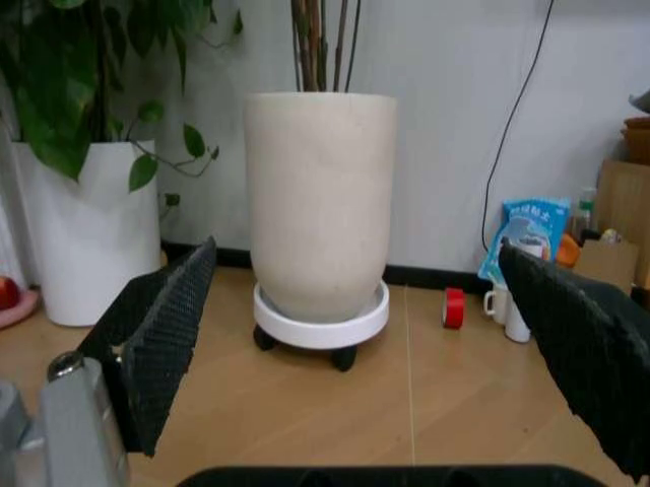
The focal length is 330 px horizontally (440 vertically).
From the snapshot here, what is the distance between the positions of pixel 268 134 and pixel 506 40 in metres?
0.849

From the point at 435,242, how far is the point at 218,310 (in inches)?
31.47

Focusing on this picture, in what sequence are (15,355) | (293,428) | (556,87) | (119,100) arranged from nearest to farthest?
(293,428), (15,355), (556,87), (119,100)

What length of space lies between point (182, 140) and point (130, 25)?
34.8 cm

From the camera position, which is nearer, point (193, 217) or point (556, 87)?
point (556, 87)

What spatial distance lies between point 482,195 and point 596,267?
0.382 meters

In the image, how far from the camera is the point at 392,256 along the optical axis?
4.180ft

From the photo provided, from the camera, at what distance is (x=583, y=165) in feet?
3.551

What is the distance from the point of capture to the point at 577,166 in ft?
3.564

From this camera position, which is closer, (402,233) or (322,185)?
(322,185)

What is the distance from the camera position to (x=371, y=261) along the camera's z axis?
0.808 metres

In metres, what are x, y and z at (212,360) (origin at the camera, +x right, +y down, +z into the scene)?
(-0.296, 0.230, 0.874)

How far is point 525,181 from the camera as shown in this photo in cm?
112.9

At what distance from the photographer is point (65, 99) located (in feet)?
2.510

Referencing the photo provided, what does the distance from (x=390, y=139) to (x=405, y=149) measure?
0.432 metres

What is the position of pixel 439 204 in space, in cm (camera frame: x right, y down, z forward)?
(42.3, -11.5, 120.1)

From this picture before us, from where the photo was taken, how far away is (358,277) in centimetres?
79.4

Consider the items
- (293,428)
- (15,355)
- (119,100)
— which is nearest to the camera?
(293,428)

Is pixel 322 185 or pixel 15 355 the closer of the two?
pixel 322 185

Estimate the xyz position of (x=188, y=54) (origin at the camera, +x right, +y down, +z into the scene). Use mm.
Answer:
(-539, -573, 1296)

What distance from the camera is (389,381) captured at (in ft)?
2.674

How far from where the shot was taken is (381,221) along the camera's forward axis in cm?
80.9

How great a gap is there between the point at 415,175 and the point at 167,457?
99.1 cm
